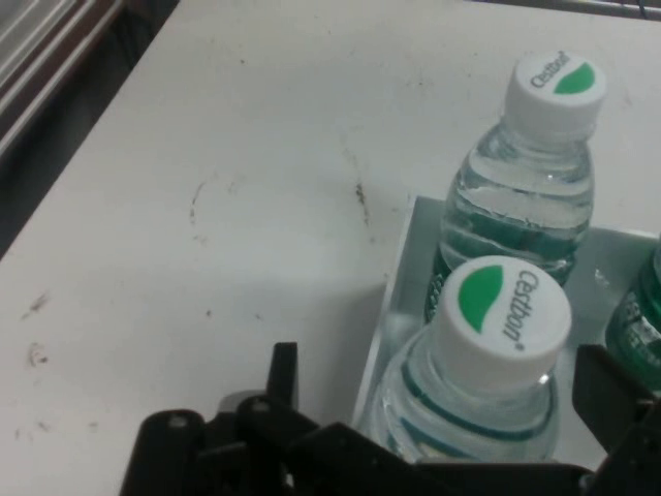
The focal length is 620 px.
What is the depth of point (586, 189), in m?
0.243
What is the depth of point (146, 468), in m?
0.106
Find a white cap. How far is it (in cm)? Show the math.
Position in the image: (501, 324)
Opposite edges: (478, 390), (522, 260)
Apparent size = √((522 - 478)² + (390 - 260)²) = 137 px
Real size ≈ 3.5 cm
Distance = focal length × real size / apparent size = 620 × 3.5 / 137 = 15.8 cm
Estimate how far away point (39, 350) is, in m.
0.367
